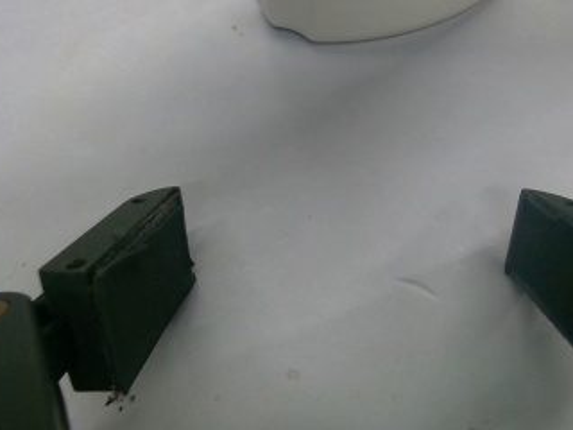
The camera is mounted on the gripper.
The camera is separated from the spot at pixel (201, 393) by 9.2 cm.
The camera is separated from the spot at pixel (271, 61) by 13.2 cm.
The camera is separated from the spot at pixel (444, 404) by 8.6 cm.
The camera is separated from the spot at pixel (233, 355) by 9.5 cm.
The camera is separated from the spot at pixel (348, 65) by 12.9 cm.
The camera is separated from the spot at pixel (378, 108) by 12.1 cm.
